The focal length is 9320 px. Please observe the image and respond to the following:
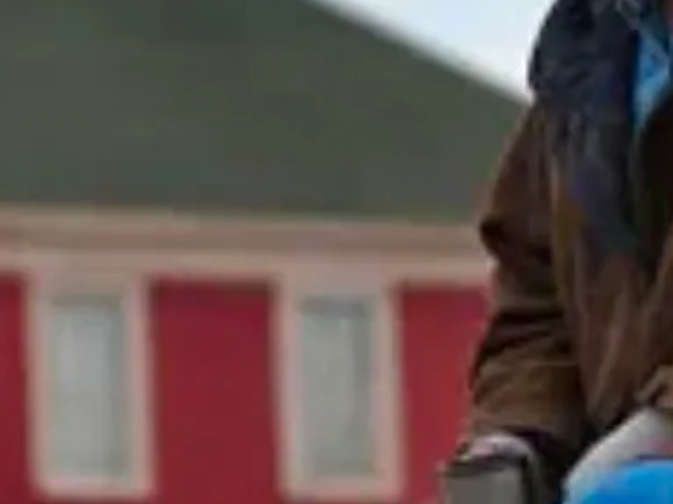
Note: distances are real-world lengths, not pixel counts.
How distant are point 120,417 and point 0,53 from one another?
5174 millimetres

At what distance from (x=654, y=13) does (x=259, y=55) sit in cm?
5305

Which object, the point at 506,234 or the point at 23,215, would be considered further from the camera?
the point at 23,215

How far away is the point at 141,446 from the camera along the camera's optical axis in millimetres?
58175

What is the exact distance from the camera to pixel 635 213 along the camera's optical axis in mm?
10316

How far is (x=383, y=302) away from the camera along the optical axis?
5920 centimetres

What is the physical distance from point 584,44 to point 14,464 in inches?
1873

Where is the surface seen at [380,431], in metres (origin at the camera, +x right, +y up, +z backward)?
(0.28, -1.14, -59.21)

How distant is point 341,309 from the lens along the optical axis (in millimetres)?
59108

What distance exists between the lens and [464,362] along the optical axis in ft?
190

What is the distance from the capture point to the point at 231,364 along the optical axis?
5834cm

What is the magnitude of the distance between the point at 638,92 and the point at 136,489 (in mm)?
48083

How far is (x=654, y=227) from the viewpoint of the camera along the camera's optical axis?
1032cm

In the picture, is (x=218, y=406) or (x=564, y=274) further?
(x=218, y=406)

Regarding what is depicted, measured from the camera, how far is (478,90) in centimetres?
6386

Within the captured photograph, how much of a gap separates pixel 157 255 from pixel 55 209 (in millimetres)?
701

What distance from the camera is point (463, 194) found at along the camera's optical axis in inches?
2382

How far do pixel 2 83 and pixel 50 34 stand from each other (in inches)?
62.3

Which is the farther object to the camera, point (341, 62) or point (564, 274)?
point (341, 62)

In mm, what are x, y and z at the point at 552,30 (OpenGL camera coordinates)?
(245, 251, -10560)

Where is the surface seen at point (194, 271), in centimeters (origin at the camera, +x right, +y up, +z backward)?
(-89, -12, -5854)
